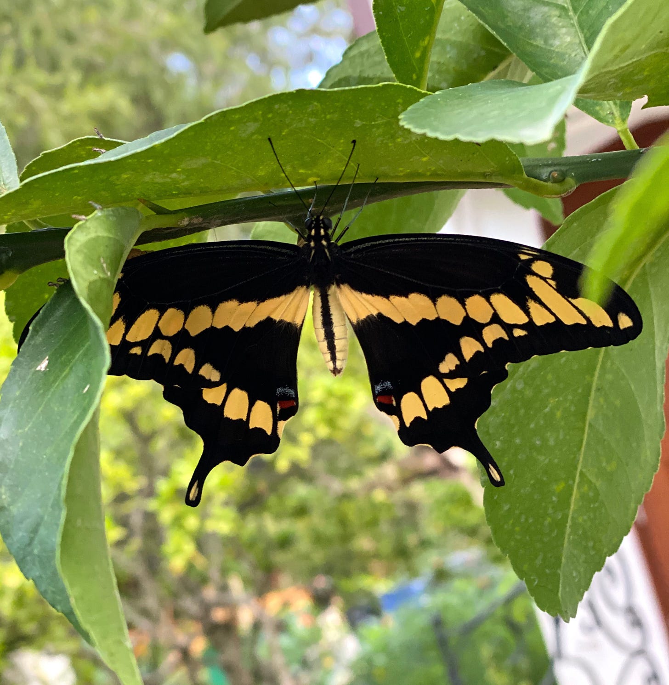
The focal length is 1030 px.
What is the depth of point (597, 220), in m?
0.204
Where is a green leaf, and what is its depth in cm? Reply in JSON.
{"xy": [577, 437], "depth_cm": 21.3}
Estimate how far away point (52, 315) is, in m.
0.173
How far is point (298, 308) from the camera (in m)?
0.252
